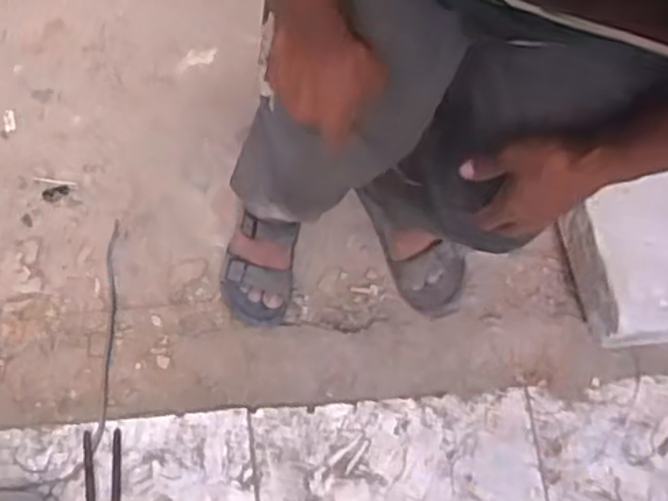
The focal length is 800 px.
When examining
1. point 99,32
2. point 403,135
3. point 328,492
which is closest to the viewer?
point 403,135

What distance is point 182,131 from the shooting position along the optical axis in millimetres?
1263

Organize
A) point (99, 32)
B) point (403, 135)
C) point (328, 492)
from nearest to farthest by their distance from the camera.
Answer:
point (403, 135), point (328, 492), point (99, 32)

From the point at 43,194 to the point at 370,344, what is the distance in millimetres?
565

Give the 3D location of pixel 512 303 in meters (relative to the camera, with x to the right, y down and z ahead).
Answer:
(0.253, 0.073, 1.241)

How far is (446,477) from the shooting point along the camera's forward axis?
1166mm

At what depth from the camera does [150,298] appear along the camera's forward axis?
123.6cm

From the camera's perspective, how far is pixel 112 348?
3.920 ft

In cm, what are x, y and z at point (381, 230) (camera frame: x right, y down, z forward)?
(6.6, -3.4, 124.9)

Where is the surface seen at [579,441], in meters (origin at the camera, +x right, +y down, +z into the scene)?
(0.326, 0.256, 1.193)

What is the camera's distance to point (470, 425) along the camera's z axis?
1.181 meters

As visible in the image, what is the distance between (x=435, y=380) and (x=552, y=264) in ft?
0.862

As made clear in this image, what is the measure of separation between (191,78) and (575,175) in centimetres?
81.6

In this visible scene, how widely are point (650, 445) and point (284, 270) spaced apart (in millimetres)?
549

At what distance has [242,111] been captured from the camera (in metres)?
1.313

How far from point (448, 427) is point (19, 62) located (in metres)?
0.875

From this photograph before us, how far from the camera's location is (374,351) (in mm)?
1195

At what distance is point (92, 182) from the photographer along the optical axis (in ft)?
4.121

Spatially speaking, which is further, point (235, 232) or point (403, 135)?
point (235, 232)

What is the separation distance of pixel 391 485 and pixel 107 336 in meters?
0.460

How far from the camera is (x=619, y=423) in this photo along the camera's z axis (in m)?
1.197

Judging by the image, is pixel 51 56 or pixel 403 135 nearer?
pixel 403 135

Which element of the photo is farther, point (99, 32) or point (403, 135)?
point (99, 32)
